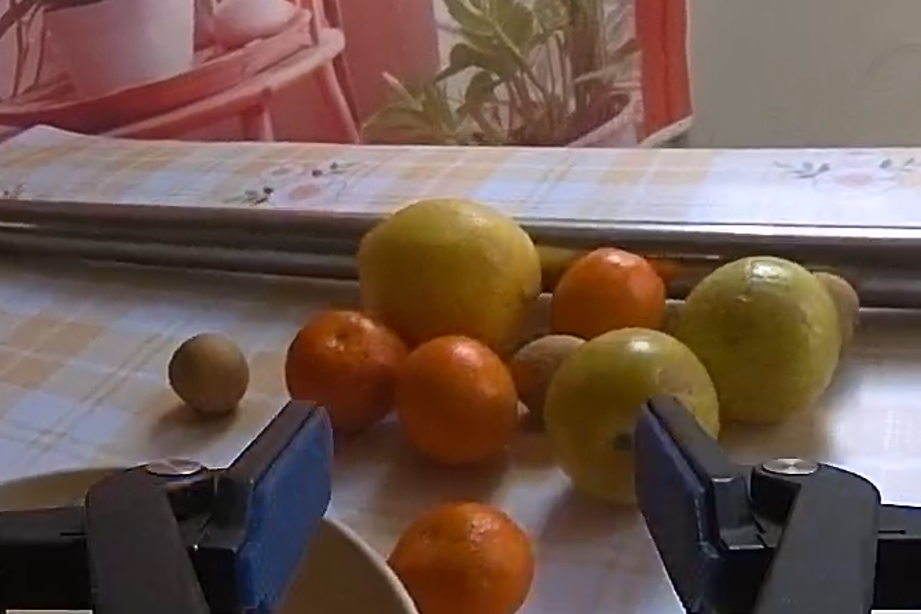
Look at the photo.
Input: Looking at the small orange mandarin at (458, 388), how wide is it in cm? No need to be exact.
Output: roughly 3 cm
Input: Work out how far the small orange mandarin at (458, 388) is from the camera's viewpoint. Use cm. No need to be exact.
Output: roughly 28 cm
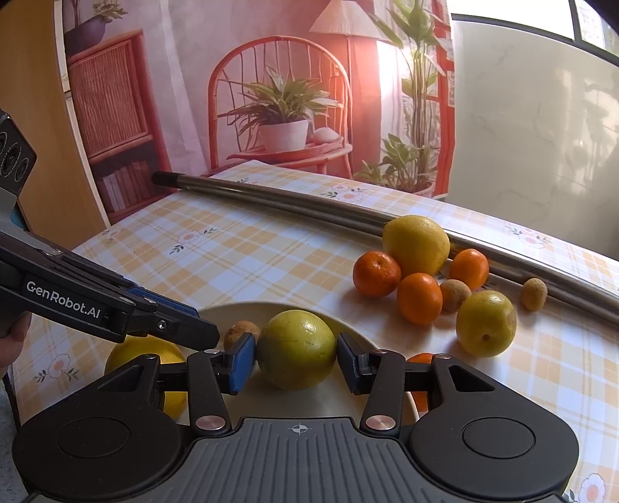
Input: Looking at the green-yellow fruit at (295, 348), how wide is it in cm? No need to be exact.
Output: roughly 4 cm
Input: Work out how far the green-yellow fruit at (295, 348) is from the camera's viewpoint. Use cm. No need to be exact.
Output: roughly 12 cm
